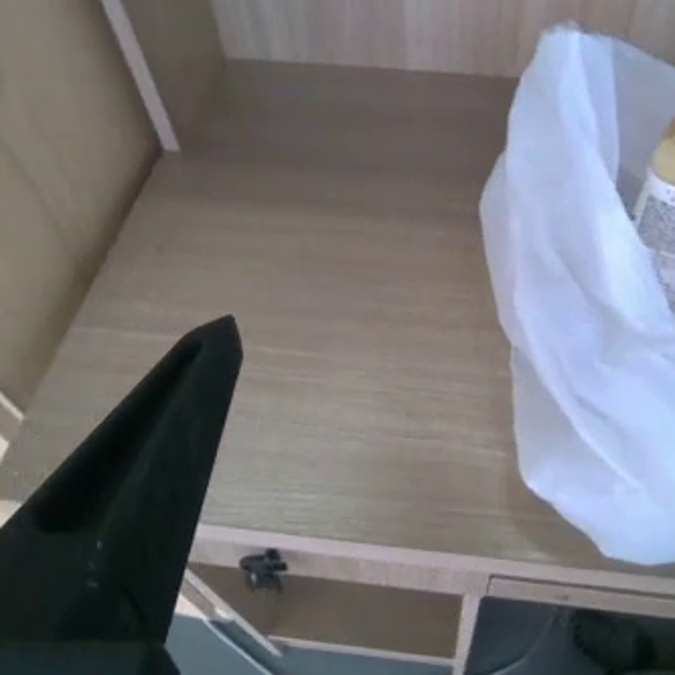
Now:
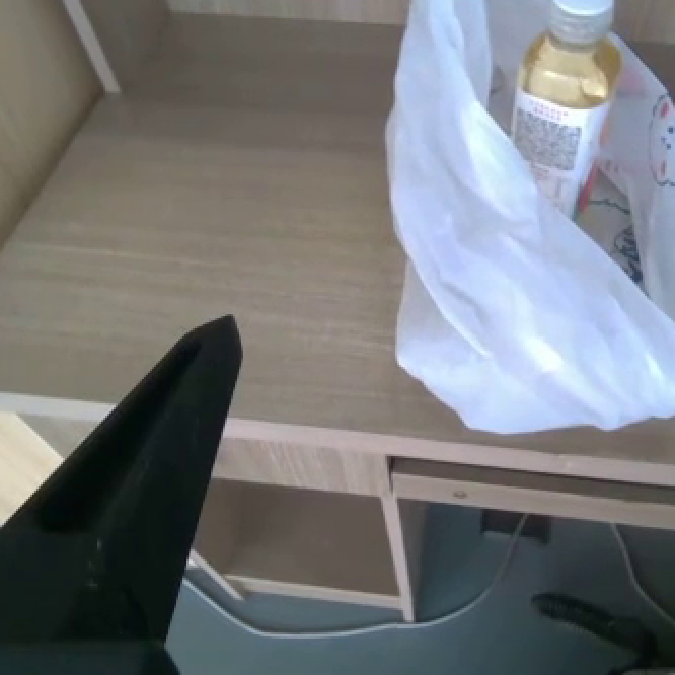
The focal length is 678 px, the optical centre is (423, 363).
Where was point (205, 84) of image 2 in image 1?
[271, 141]
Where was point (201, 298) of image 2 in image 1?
[289, 394]
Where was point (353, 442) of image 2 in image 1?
[472, 565]
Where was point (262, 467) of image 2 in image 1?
[349, 572]
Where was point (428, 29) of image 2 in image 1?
[559, 118]
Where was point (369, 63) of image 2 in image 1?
[445, 117]
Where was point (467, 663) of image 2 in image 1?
out of view
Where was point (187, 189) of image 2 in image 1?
[263, 264]
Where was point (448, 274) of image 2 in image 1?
[587, 390]
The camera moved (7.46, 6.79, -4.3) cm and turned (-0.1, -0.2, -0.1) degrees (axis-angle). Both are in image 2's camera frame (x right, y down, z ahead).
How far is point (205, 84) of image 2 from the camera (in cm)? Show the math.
Same point in image 1: (271, 141)
Lens distortion: small
Without the rotation = (271, 141) rotated by (0.1, 0.2, 0.1) degrees = (274, 140)
Disparity in x = 274 − 205 = 69 px
Pixels from centre = 274 − 423 = -149 px
Depth = (focal length × move right − pixels from centre × move ahead) ÷ disparity = (678 × 7.46 − (-149) × (-4.3)) ÷ 69 = (5057.88 − 640.7) ÷ 69 = 4417.18 ÷ 69 = 64.0 cm
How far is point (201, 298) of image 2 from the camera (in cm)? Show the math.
Same point in image 1: (289, 394)
Lens distortion: small
Without the rotation = (289, 394) rotated by (0.1, 0.2, 0.1) degrees = (291, 393)
Disparity in y = 393 − 298 = 95 px
Pixels from centre = 393 − 363 = 30 px
Depth = (focal length × move down − pixels from centre × move ahead) ÷ disparity = (678 × 6.79 − 30 × (-4.3)) ÷ 95 = (4603.62 − (-129)) ÷ 95 = 4732.62 ÷ 95 = 49.8 cm
